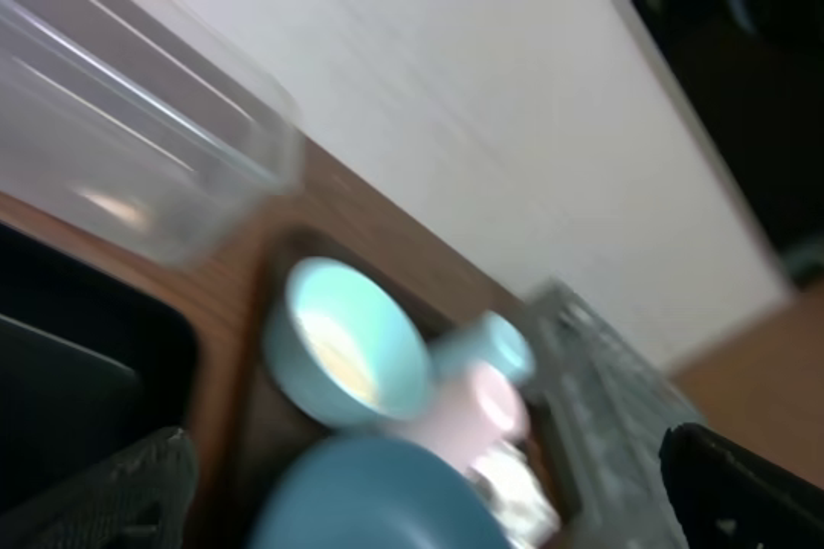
Measured at the fingertips, my distance to the bowl seen at column 347, row 357 is 11 inches.
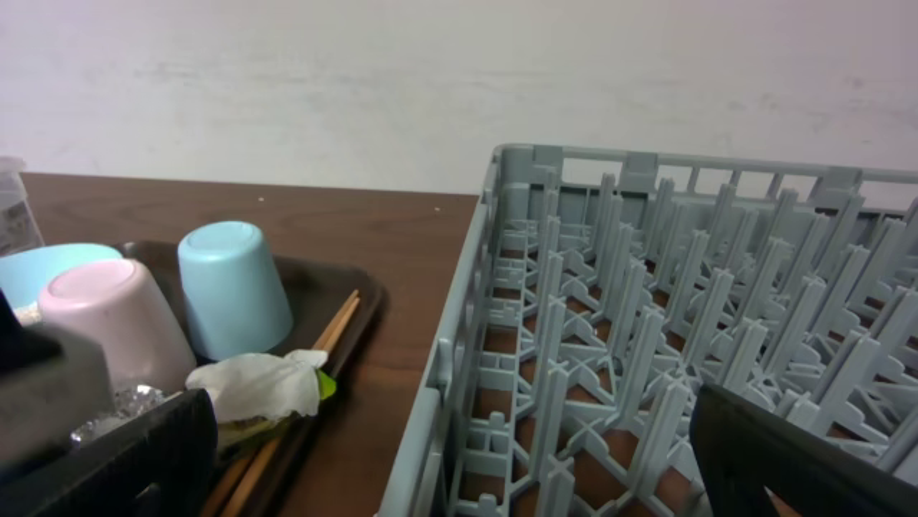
Measured at the fingertips, my distance to the large blue bowl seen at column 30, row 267 is 16 inches.
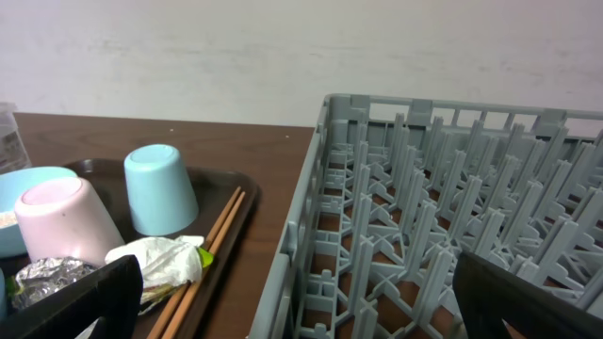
Measured at the fingertips, my distance to the black tray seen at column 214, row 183 is 14 inches.
